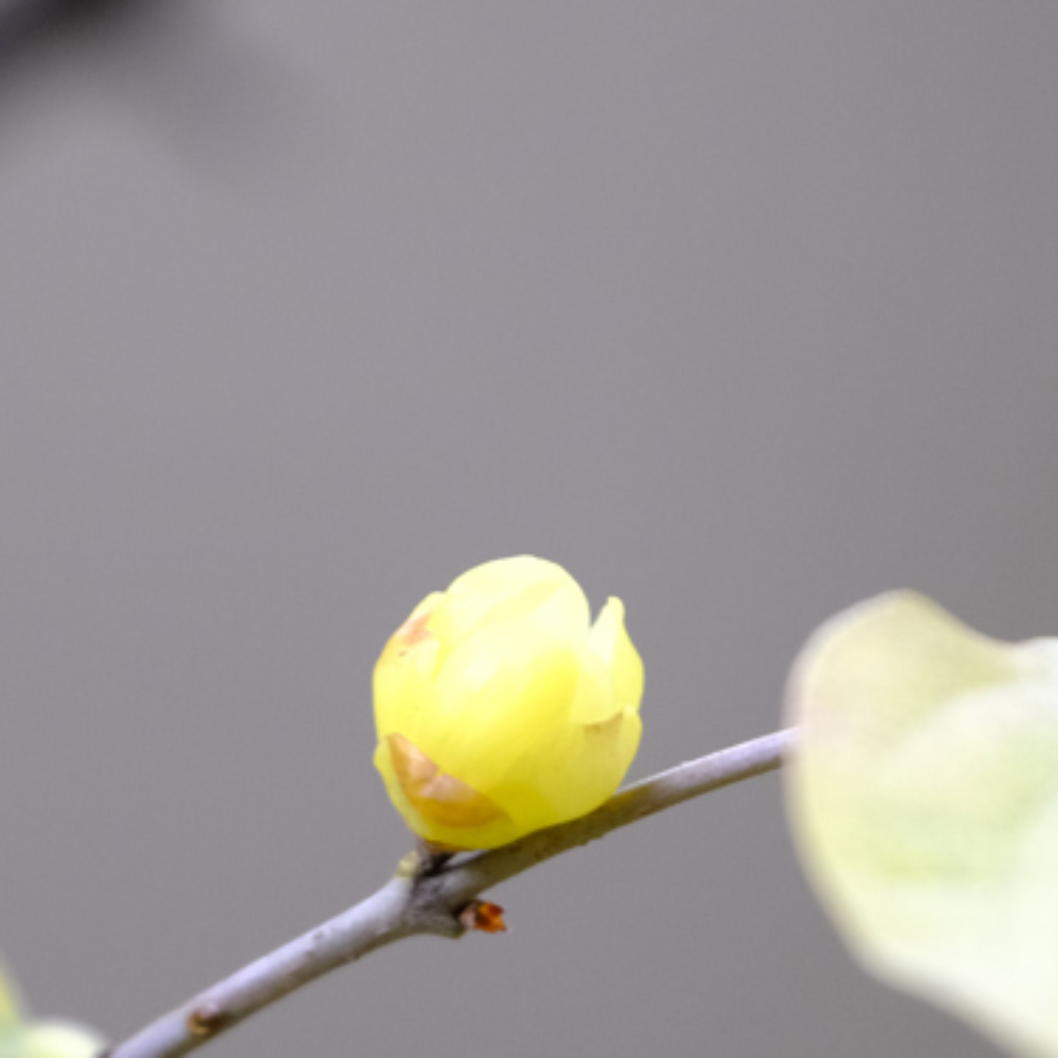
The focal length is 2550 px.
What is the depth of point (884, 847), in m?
0.073
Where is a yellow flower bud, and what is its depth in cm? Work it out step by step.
Pixel: (504, 705)
Endpoints: (420, 835), (584, 589)
Apparent span = √((584 - 420)² + (835 - 589)²) = 296 px
True span ≈ 1.1 cm
Depth = focal length × true span / apparent span = 2550 × 1.1 / 296 = 9.5 cm
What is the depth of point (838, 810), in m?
0.074
